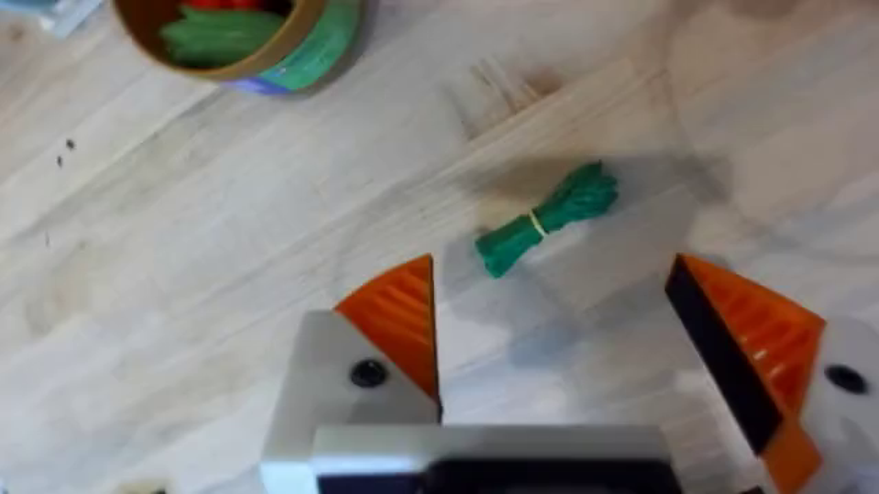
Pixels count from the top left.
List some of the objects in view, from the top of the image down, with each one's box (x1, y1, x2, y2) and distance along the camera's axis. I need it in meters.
green toy vegetable: [159, 5, 284, 69]; 0.307 m
green toy vegetable: [475, 162, 618, 277]; 0.307 m

